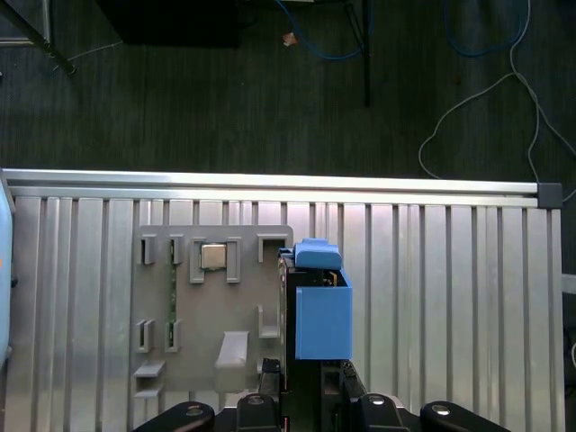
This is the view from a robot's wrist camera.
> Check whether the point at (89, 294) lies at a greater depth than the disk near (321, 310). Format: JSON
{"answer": true}
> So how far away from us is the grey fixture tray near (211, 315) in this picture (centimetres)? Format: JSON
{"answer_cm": 46.6}
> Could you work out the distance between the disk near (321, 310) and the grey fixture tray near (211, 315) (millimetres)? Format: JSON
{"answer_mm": 371}
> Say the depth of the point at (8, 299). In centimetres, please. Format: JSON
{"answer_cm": 42.0}
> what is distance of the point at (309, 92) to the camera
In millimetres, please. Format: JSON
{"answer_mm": 1326}
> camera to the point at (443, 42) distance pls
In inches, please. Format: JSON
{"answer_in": 54.6}
